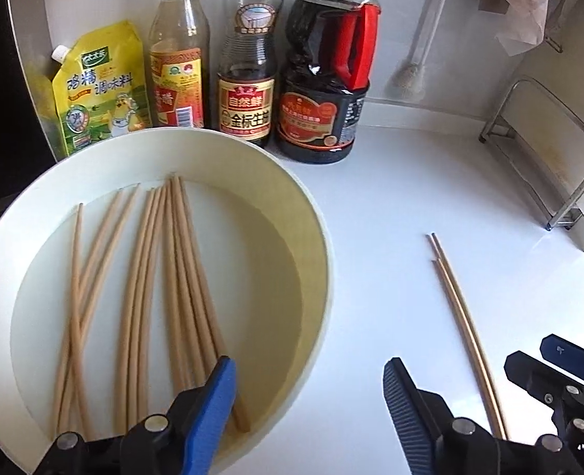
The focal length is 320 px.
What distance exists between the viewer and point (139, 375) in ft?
0.596

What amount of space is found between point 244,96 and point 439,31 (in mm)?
289

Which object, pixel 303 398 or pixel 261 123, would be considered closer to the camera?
pixel 303 398

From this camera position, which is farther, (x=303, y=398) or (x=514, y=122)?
(x=514, y=122)

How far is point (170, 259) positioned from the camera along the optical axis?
0.241 m

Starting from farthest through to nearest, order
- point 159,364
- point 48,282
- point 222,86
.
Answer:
point 222,86, point 48,282, point 159,364

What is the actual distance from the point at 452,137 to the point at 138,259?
503 mm

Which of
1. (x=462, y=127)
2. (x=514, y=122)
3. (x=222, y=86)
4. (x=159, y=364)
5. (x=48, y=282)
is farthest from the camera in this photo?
(x=462, y=127)

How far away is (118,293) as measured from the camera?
223 mm

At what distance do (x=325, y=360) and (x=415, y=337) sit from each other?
8.4 centimetres

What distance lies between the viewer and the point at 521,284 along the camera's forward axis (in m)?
0.300

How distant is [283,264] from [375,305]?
8.8cm

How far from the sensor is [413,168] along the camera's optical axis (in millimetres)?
401

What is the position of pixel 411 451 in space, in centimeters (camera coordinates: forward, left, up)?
(7.2, -3.4, -6.1)

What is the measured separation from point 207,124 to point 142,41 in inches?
5.55

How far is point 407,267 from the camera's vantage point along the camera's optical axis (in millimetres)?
295

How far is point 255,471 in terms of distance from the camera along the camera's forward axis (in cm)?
17.3

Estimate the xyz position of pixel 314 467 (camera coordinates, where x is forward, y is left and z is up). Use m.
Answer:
(0.178, -0.014, -0.158)

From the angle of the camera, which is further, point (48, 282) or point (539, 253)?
point (539, 253)

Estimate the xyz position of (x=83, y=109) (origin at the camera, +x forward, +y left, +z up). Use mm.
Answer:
(308, 255, 166)

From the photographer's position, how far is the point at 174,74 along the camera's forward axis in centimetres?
28.0

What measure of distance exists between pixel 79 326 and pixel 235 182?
0.601 ft

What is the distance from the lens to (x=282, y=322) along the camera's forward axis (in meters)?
0.223
